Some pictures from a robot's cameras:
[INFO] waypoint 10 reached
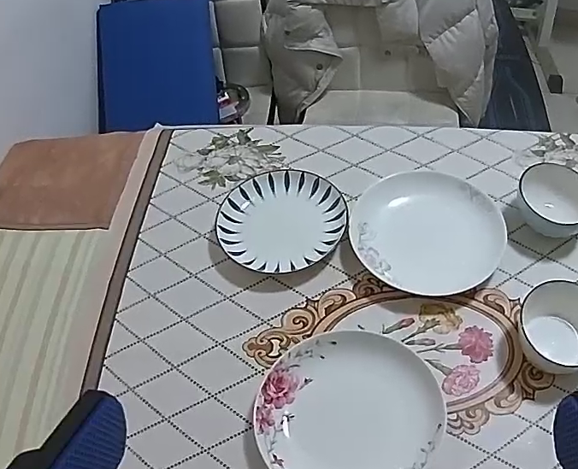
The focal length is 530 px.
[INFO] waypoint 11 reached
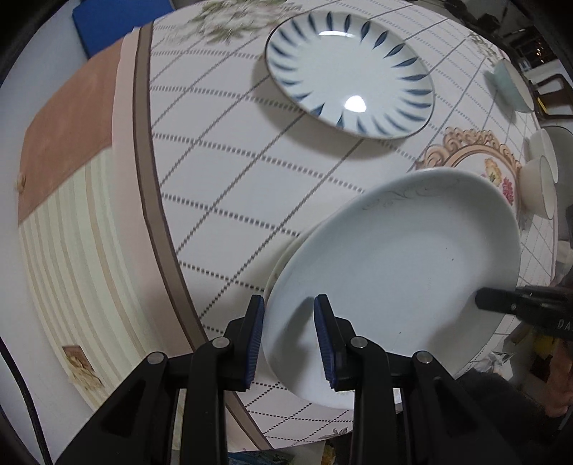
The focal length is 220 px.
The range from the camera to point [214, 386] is 0.052 m.
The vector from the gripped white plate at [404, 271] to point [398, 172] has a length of 0.103 m.
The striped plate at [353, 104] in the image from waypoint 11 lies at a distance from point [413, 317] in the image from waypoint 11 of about 0.183 m.
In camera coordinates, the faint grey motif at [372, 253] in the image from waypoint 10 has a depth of 0.622 m.
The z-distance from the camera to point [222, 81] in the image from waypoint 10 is 1.315 m.
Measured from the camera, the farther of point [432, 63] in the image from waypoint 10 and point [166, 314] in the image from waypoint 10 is point [432, 63] in the image from waypoint 10.
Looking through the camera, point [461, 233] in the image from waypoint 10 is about 0.627 m away.
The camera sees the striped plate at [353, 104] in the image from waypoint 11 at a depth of 0.163 m.
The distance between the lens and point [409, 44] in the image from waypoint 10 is 1.143 m.
